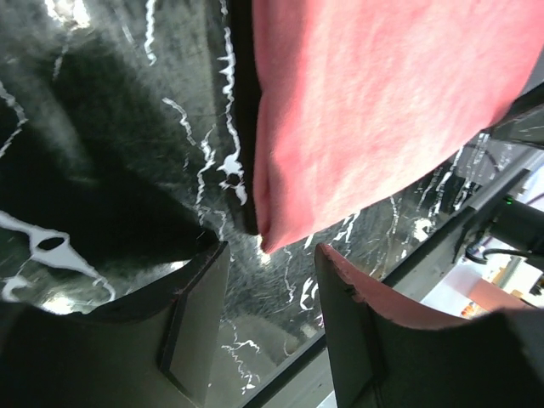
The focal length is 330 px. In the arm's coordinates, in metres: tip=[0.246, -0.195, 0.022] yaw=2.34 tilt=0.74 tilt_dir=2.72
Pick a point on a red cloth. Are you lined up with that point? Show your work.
Red cloth: pixel (329, 157)
Going straight down, the gripper lands at: (262, 244)
Error right in the image ≈ 0.031 m
Error up in the image ≈ 0.037 m
Image right, in the arm's axes = (cos(yaw), sin(yaw)) = (cos(2.34), sin(2.34)) = (-0.696, 0.718)
Image up, in the arm's axes = (-sin(yaw), cos(yaw)) = (-0.718, -0.696)
Move = error right * image right + error up * image up = 0.031 * (-0.696, 0.718) + 0.037 * (-0.718, -0.696) = (-0.048, -0.003) m
New position = tip + move = (0.246, -0.195) + (-0.048, -0.003) = (0.198, -0.198) m
Length of the move = sqrt((-0.048)^2 + (-0.003)^2) = 0.048 m
Lined up (within 0.02 m)? 0.048 >= 0.02, so no
